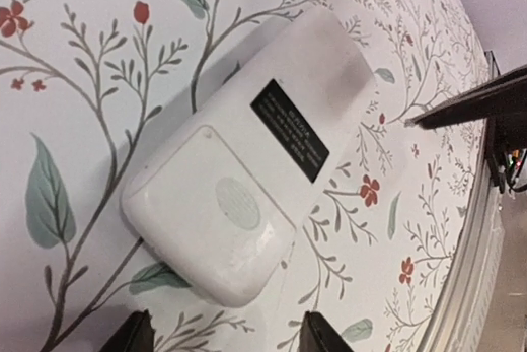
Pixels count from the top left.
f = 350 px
To bring the tool in line with the black label, nudge it right.
Only counting the approach direction, the black label is forward of the fingertip plane by 0.051 m.
To aim directly at the black label, the end effector must shift, in its own camera frame, up.
